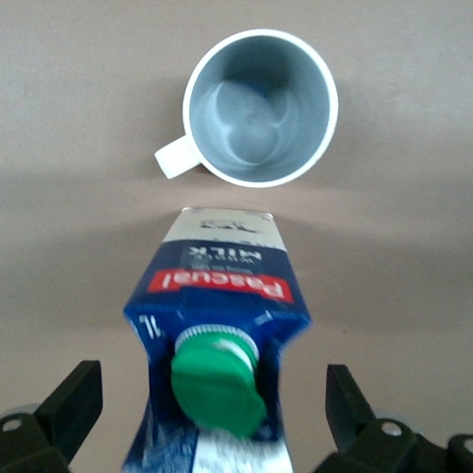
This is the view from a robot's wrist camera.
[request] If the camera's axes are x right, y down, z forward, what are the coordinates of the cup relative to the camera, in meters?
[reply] [0.017, -0.101, 0.289]
